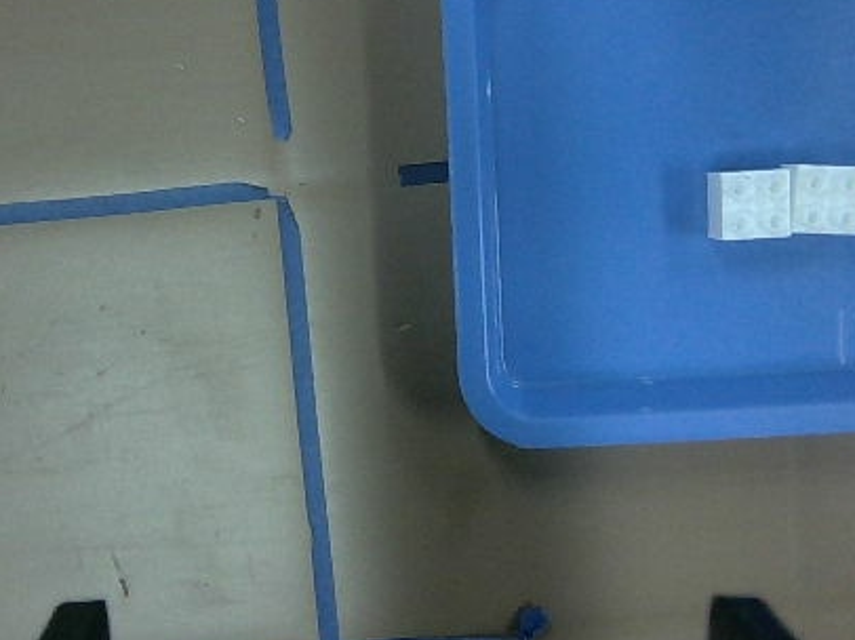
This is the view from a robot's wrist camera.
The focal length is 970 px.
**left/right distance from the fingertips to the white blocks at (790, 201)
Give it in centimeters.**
19.9 cm right.

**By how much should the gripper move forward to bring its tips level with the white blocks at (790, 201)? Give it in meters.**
0.302 m.

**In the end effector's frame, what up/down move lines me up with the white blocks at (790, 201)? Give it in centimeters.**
5.3 cm up.

